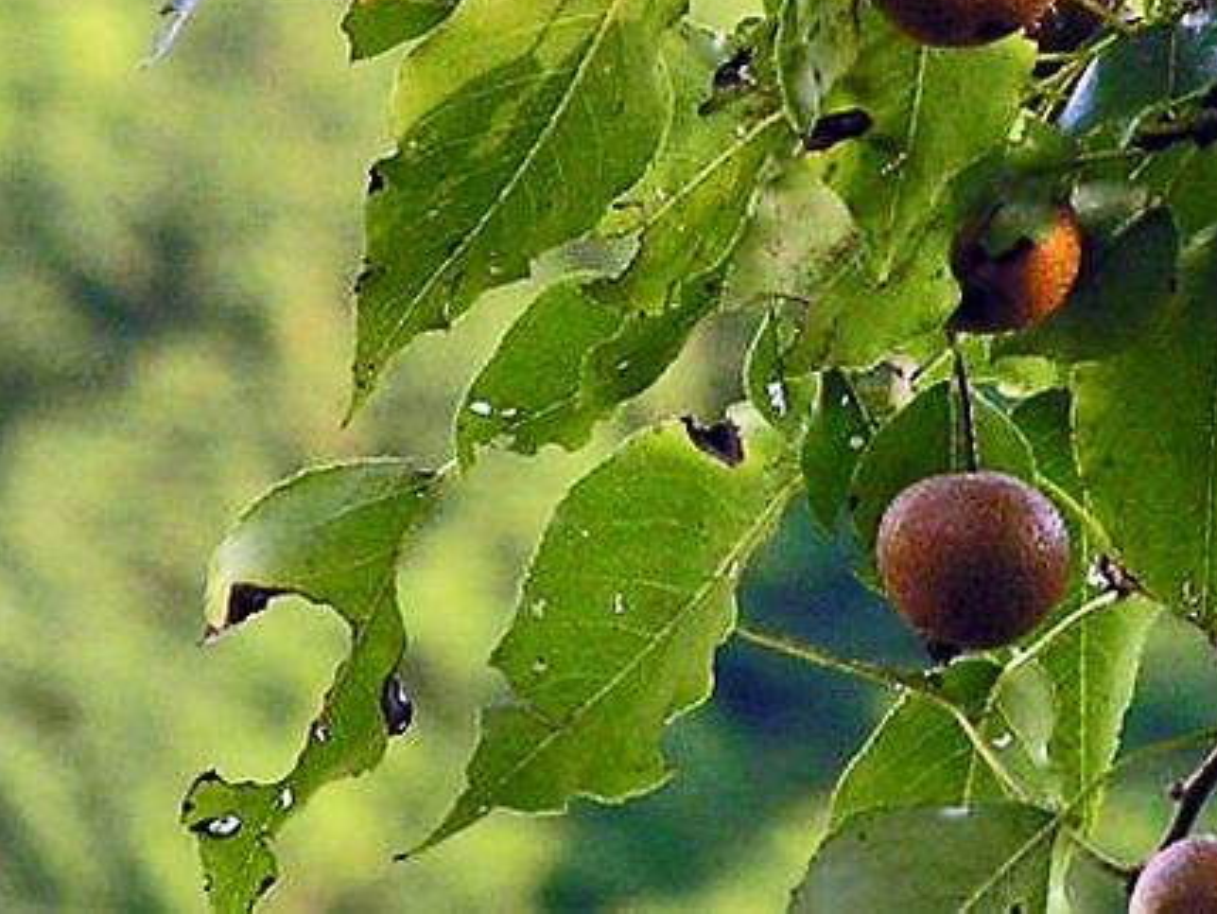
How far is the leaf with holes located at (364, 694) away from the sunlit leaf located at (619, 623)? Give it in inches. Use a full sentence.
distance from the leaf with holes located at (364, 694) to the sunlit leaf located at (619, 623) is roughly 2 in
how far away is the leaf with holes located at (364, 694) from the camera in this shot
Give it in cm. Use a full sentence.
The leaf with holes located at (364, 694) lies at roughly 105 cm from the camera.
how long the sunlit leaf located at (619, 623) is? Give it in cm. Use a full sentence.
Measured along its longest side, the sunlit leaf located at (619, 623) is about 10 cm.
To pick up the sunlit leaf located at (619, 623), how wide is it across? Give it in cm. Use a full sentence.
To grasp the sunlit leaf located at (619, 623), the gripper must open about 4 cm.
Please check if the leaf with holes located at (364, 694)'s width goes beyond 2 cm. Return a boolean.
true
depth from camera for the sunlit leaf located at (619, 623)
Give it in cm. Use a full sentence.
The z-distance from the camera to the sunlit leaf located at (619, 623) is 109 cm.
